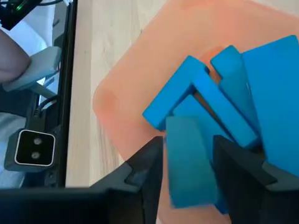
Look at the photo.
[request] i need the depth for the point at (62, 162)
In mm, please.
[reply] 275 millimeters.
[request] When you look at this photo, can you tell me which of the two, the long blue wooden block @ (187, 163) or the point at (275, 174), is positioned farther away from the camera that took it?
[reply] The long blue wooden block @ (187, 163).
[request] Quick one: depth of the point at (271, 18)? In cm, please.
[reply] 17.1 centimeters.
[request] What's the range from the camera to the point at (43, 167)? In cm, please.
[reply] 25.7 centimeters.
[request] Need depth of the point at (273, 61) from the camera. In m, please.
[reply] 0.101 meters.
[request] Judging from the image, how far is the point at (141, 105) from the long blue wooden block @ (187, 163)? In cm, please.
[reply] 13.5 centimeters.
